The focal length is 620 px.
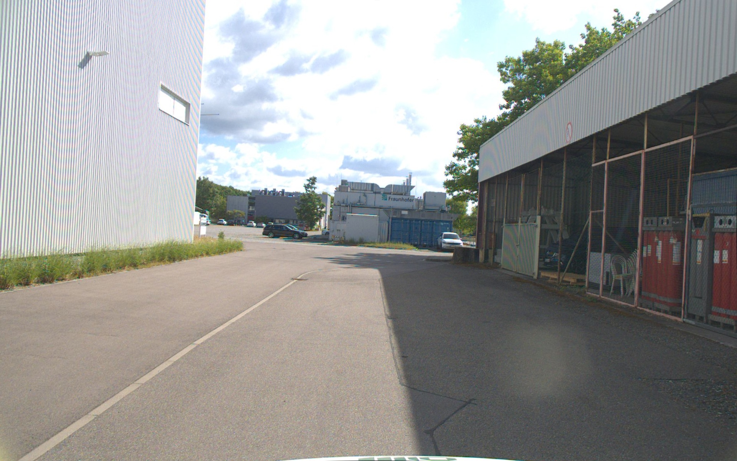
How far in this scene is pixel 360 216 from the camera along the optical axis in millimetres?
59144

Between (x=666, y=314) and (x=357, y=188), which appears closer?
(x=666, y=314)

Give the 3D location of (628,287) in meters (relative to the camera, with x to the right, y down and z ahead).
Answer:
(6.56, 1.49, 16.03)

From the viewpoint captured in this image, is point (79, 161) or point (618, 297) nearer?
point (618, 297)

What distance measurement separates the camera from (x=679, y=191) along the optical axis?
1608 centimetres

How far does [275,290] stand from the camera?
50.2ft

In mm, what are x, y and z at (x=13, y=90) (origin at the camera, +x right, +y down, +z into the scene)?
(-8830, -3173, 15149)

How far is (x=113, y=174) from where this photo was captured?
21.3m

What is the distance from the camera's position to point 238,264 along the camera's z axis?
74.7ft

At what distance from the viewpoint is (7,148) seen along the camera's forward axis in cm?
1503

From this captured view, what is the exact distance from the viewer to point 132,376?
20.3 feet

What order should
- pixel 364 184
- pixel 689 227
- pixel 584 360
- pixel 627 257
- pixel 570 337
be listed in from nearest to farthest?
pixel 584 360 < pixel 570 337 < pixel 689 227 < pixel 627 257 < pixel 364 184

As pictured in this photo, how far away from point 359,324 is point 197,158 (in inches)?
921

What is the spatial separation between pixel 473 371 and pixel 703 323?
584 centimetres

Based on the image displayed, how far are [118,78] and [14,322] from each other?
14.7 m

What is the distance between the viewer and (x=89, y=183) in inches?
767

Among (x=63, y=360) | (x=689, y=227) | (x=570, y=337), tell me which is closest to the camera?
(x=63, y=360)

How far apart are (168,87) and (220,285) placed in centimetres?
1387

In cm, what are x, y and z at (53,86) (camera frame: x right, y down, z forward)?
(-883, -367, 1701)

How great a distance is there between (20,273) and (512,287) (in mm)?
12391

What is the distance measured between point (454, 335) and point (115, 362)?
4.69 m

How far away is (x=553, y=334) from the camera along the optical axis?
946cm
